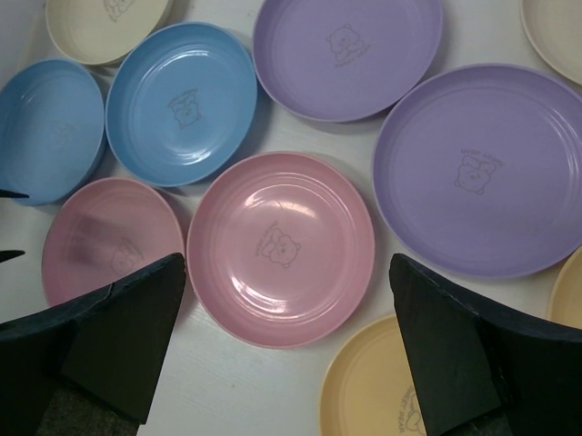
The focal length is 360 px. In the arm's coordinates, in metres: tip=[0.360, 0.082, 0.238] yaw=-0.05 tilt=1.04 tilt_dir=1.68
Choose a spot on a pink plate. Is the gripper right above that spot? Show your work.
Pink plate: at (279, 250)
Where the gripper would land: (353, 264)
Offset right in the picture ≈ -0.079 m
Offset up in the picture ≈ 0.015 m
Picture right, in the arm's axes = (cos(yaw), sin(yaw)) = (cos(-0.05), sin(-0.05)) = (0.999, -0.050)
Picture up, in the arm's axes = (-sin(yaw), cos(yaw)) = (0.050, 0.999)
Move = offset right × picture right + offset up × picture up = -0.079 × (0.999, -0.050) + 0.015 × (0.050, 0.999) = (-0.078, 0.019) m
New position = tip + move = (0.360, 0.082) + (-0.078, 0.019) = (0.282, 0.101) m
Length of the move = √((-0.078)² + 0.019²) = 0.080 m
Lined up (within 0.02 m)? 0.080 ≥ 0.02, so no
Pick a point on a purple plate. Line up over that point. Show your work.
Purple plate: at (477, 159)
Where the gripper would land: (353, 264)
Offset right in the picture ≈ 0.121 m
Offset up in the picture ≈ 0.100 m
Picture right, in the arm's axes = (cos(yaw), sin(yaw)) = (cos(-0.05), sin(-0.05)) = (0.999, -0.050)
Picture up, in the arm's axes = (-sin(yaw), cos(yaw)) = (0.050, 0.999)
Move = offset right × picture right + offset up × picture up = 0.121 × (0.999, -0.050) + 0.100 × (0.050, 0.999) = (0.126, 0.094) m
New position = tip + move = (0.360, 0.082) + (0.126, 0.094) = (0.486, 0.176) m
Length of the move = √(0.126² + 0.094²) = 0.157 m
Already lined up (within 0.02 m)? 0.157 ≥ 0.02, so no
